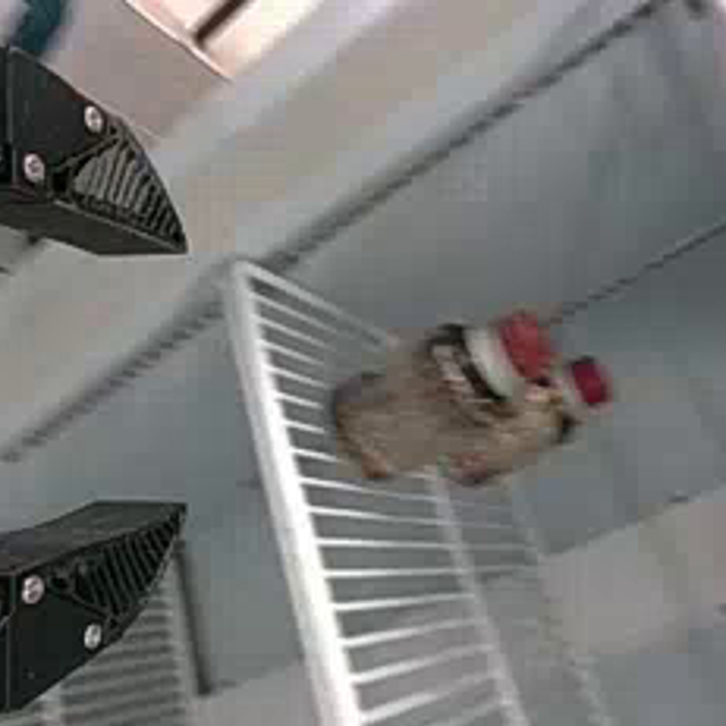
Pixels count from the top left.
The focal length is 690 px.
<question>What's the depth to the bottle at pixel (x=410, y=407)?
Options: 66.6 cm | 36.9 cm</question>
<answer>36.9 cm</answer>
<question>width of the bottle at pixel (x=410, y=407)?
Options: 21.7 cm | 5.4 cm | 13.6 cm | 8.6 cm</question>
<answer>5.4 cm</answer>
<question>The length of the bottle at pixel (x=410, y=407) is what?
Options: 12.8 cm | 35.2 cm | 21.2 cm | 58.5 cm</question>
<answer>12.8 cm</answer>
